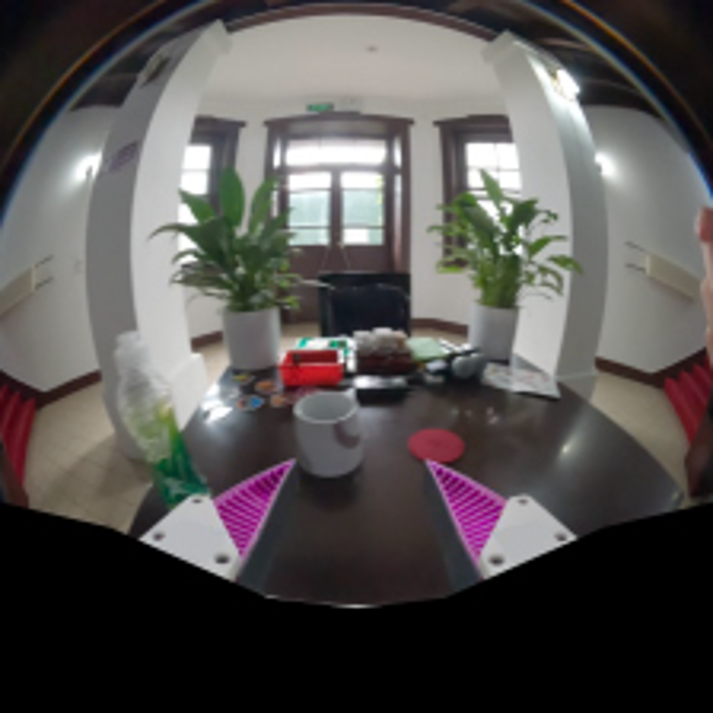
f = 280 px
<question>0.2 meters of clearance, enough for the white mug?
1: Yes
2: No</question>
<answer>1</answer>
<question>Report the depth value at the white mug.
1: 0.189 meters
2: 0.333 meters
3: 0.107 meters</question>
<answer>2</answer>
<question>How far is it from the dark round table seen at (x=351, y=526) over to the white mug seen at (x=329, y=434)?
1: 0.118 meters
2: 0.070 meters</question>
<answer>1</answer>
